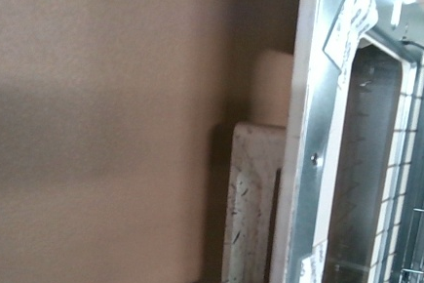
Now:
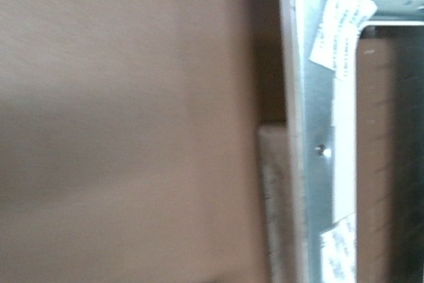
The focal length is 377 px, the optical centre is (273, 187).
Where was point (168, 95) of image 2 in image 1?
[119, 58]
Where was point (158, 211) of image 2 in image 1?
[82, 194]
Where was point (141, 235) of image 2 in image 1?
[54, 221]
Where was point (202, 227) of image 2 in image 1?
[132, 226]
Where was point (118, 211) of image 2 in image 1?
[29, 183]
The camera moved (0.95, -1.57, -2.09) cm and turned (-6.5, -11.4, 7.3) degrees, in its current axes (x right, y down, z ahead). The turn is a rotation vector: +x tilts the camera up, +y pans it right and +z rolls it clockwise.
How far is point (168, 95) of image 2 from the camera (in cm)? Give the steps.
Match in image 1: (119, 58)
Lens distortion: small
With the camera's turn undone = (119, 58) rotated by (6.5, 11.4, -7.3) degrees = (179, 34)
Shift in y = 34 − 95 = -61 px
Pixels from centre = 34 − 187 = -153 px
Depth = (focal length × move down − pixels from centre × move ahead) ÷ shift = (377 × (-1.57) − (-153) × (-2.09)) ÷ (-61) = (-591.89 − 319.77) ÷ (-61) = -911.66 ÷ (-61) = 14.9 cm
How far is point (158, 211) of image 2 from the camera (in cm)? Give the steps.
Match in image 1: (82, 194)
Lens distortion: small
With the camera's turn undone = (82, 194) rotated by (6.5, 11.4, -7.3) degrees = (168, 170)
Shift in y = 170 − 211 = -41 px
Pixels from centre = 170 − 187 = -17 px
Depth = (focal length × move down − pixels from centre × move ahead) ÷ shift = (377 × (-1.57) − (-17) × (-2.09)) ÷ (-41) = (-591.89 − 35.53) ÷ (-41) = -627.42 ÷ (-41) = 15.3 cm
